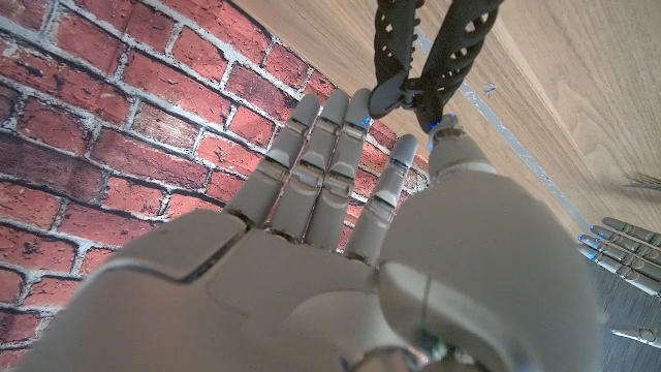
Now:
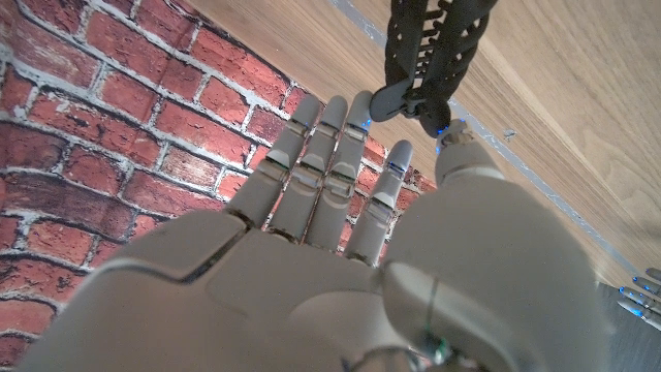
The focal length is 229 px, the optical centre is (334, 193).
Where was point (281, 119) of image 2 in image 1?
[262, 78]
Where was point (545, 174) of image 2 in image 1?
[520, 132]
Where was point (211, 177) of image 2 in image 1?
[189, 138]
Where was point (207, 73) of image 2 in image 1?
[179, 22]
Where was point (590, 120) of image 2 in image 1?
[564, 69]
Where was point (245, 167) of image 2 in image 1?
[225, 129]
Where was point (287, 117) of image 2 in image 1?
[269, 78]
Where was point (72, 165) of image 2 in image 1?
[28, 120]
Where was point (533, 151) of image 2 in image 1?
[510, 107]
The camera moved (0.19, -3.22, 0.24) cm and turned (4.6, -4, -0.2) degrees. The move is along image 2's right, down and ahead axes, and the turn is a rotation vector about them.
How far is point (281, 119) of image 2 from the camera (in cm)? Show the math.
Same point in image 1: (262, 78)
Lens distortion: small, but non-square pixels can throw off triangulation
Depth by eye ≈ 51.1 cm
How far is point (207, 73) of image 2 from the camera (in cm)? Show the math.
Same point in image 1: (179, 22)
Lens distortion: small, but non-square pixels can throw off triangulation
Depth by eye ≈ 44.7 cm
